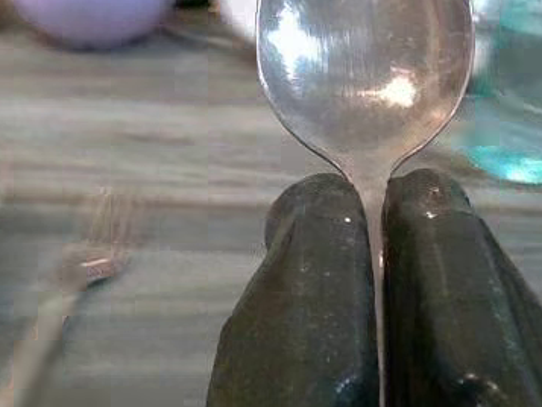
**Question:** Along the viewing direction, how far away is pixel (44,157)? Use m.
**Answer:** Roughly 0.327 m.

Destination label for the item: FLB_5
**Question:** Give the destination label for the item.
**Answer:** FLB_5

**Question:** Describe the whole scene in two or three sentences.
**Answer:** Two dark gripper fingers are holding a shiny metal spoon by its handle, just below the bowl. Beneath it is a grey, streaked surface with a blurry fork on the left. Part of a purple rounded object shows at the top left, and something clear and teal-tinted is at the right edge.

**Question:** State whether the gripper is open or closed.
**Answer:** Closed on an object

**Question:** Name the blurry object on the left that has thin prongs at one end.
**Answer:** It is a fork.

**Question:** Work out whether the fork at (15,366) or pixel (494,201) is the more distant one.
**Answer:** Pixel (494,201) is further.

